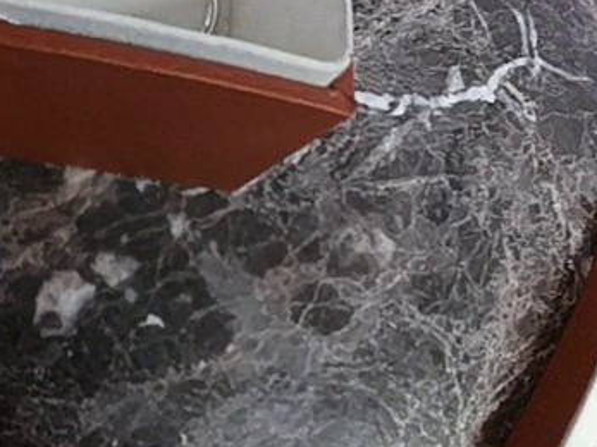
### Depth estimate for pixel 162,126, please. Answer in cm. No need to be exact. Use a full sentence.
From the lens, pixel 162,126 is about 11 centimetres away.

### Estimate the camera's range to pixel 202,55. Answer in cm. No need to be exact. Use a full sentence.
In this image, the depth of pixel 202,55 is roughly 9 centimetres.

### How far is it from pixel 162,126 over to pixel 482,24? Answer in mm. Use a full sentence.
The vector from pixel 162,126 to pixel 482,24 has a length of 167 millimetres.

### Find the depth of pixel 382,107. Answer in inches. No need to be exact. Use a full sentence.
Pixel 382,107 appears at a camera distance of 7 inches.

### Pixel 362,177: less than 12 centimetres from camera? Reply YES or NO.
NO

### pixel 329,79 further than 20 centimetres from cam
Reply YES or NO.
NO

